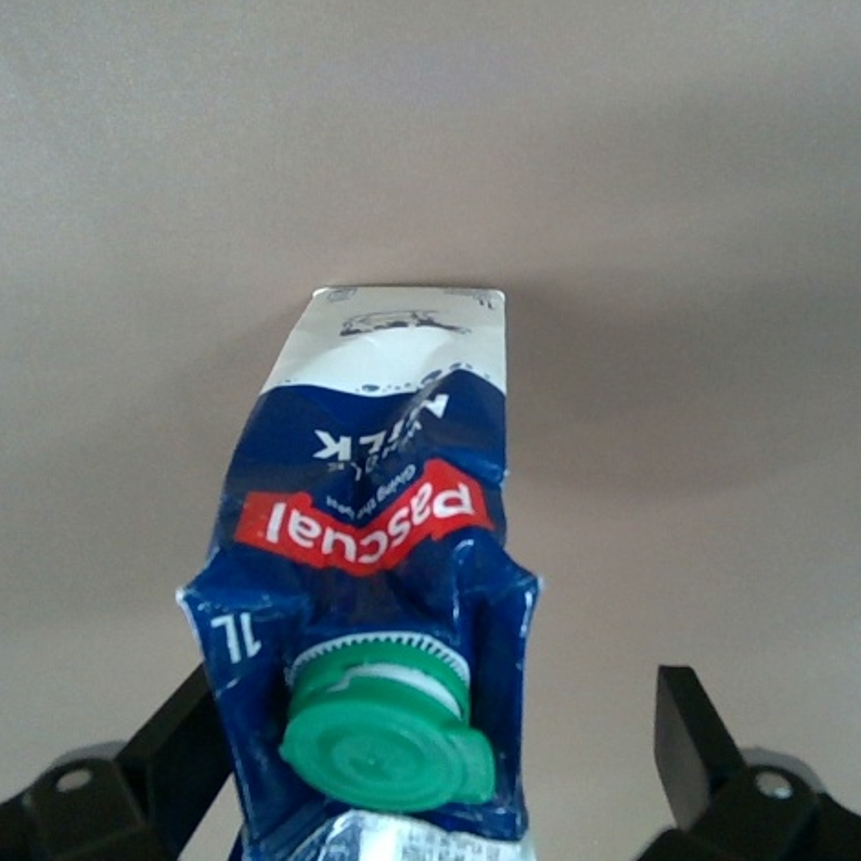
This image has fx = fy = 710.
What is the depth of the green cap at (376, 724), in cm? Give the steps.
Physical size: about 2.9 cm
Endpoints: (286, 729), (469, 719)
Apparent size = sqrt((469 - 286)^2 + (729 - 719)^2) = 183 px
Depth = focal length * physical size / apparent size = 710 * 2.9 / 183 = 11.3 cm
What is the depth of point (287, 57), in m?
0.241
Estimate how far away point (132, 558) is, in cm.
32.6
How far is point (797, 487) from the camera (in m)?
0.331
